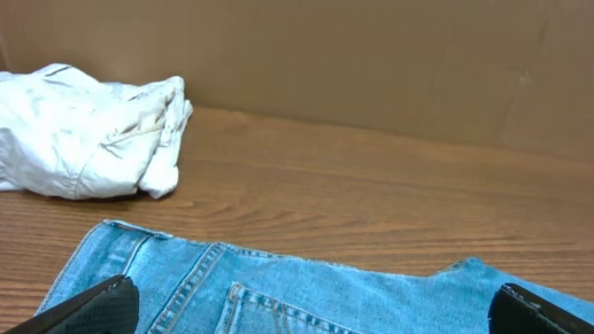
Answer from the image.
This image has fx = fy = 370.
line length the point at x=488, y=271 to the brown cardboard wall near x=408, y=38: 359 mm
nearer to lens (the point at x=562, y=224 / the brown cardboard wall near x=408, y=38): the point at x=562, y=224
the point at x=369, y=44 distance from lens: 552 mm
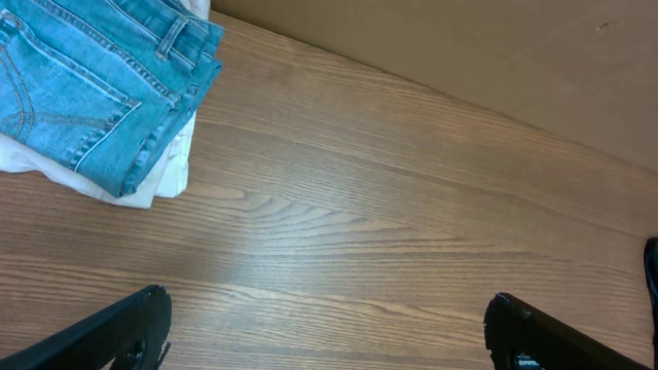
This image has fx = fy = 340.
line length the brown cardboard wall near x=494, y=51 to the jeans near x=93, y=82: 511 mm
nearer to lens (the jeans near x=93, y=82 / the cream-white garment near x=170, y=175): the jeans
the point at x=176, y=188 distance from lens: 413 mm
